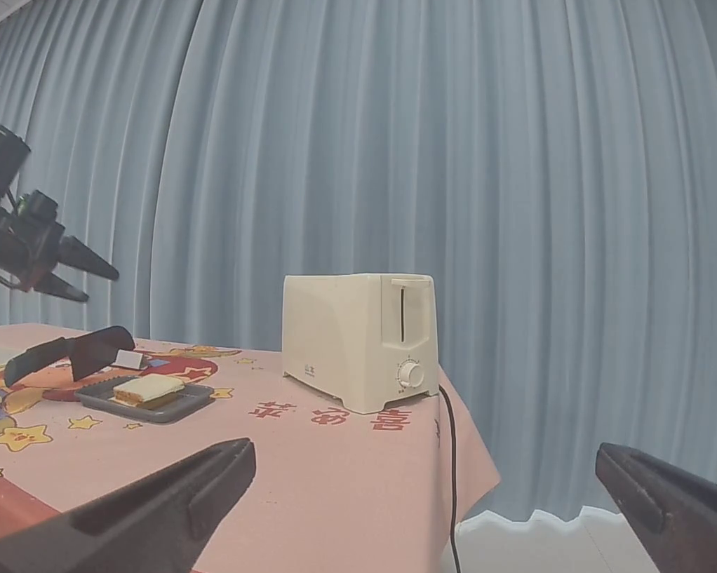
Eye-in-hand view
Looking at this photo, is the toaster at 360,339 farther from the camera than point 706,98?

Nope.

The bread at 151,388 is further than point 364,466 by how much? Give it in millimeters. No need to be exact.

121

Could you work out the distance between the toaster at 360,339 and the bread at 151,388? Give it in millimeters. No need to be exact.

259

What's the camera depth reading for point 299,158? Give it in millimeters. No need to be exact.

1282

Point 507,17 — depth? Give it in millimeters. No need to be exact.

1119

